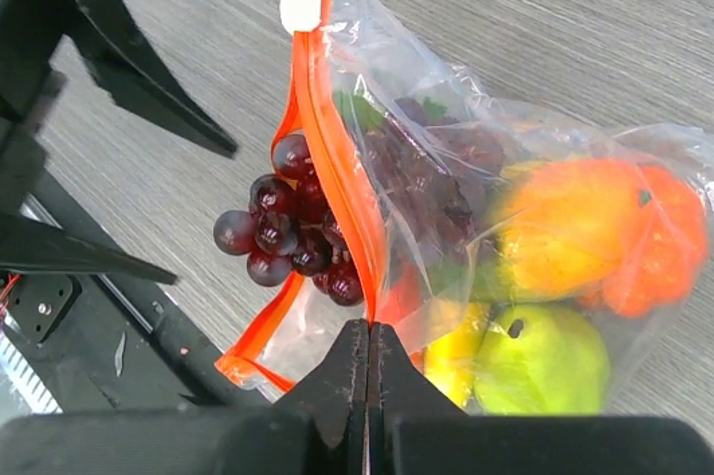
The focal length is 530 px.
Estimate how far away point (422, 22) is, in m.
0.375
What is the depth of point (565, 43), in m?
0.337
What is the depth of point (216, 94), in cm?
43.7
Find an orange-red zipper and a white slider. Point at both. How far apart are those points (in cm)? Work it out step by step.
Orange-red zipper: at (340, 180), depth ≈ 14.7 cm
White slider: at (299, 8), depth ≈ 18.0 cm
Gap across the image ≈ 6.7 cm
Depth gap = 18.0 − 14.7 = 3.3 cm
Straight-line distance = √(gap across the image² + depth gap²) = √(6.7² + 3.3²) = 7.5 cm
